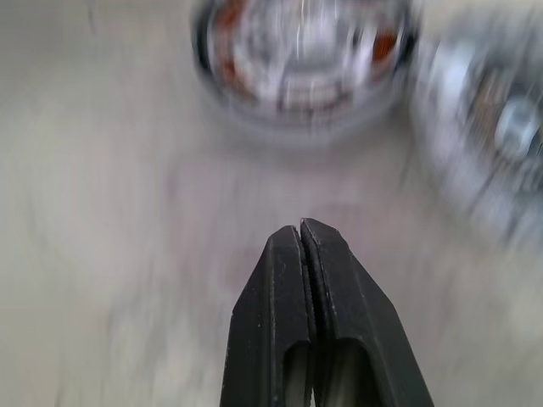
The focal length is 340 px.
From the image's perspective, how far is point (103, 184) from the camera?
143 millimetres

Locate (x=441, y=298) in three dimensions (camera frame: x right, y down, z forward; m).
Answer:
(0.058, 0.032, 0.111)

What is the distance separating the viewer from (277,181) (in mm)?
134

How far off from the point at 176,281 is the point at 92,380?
4.4cm

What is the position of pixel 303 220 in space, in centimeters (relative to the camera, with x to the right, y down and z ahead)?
(1.0, 0.5, 9.3)

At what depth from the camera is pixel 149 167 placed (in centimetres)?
14.3

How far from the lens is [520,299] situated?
0.109m

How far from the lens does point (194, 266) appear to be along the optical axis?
126 millimetres

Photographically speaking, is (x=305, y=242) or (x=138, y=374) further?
(x=138, y=374)

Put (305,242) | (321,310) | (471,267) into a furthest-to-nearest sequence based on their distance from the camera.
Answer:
(471,267), (305,242), (321,310)

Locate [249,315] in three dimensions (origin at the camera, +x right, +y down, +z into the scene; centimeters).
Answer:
(-0.4, 2.1, 6.3)

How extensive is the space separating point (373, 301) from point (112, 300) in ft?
0.334

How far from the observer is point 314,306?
0.065 m

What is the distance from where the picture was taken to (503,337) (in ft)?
0.346

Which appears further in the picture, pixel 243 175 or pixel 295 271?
pixel 243 175

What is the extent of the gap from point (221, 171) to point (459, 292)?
3.88 inches

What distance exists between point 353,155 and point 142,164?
0.089m

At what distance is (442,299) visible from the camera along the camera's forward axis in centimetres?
11.0

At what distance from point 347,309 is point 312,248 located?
19 mm

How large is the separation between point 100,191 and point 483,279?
15.1 centimetres

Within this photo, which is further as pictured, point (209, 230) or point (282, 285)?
point (209, 230)

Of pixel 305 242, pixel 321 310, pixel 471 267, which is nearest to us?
pixel 321 310

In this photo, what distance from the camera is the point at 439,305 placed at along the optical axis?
0.360 feet
